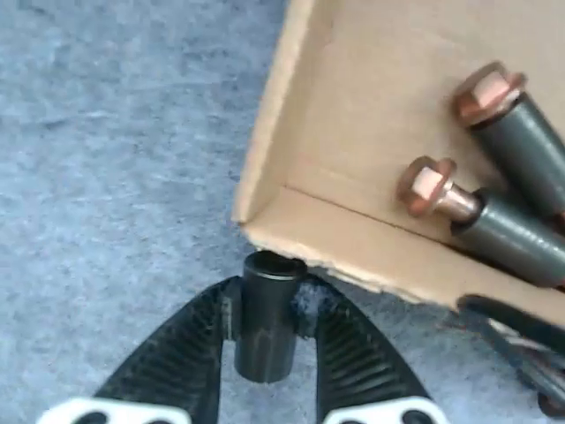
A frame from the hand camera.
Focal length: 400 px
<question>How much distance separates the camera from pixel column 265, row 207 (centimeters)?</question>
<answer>11.2 centimeters</answer>
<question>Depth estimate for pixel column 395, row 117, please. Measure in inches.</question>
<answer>5.1 inches</answer>
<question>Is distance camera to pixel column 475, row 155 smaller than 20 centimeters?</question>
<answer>yes</answer>
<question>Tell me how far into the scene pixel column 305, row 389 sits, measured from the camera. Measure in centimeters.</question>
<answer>16.1 centimeters</answer>
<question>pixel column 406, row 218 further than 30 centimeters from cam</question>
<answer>no</answer>
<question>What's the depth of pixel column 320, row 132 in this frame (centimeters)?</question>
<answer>13.3 centimeters</answer>
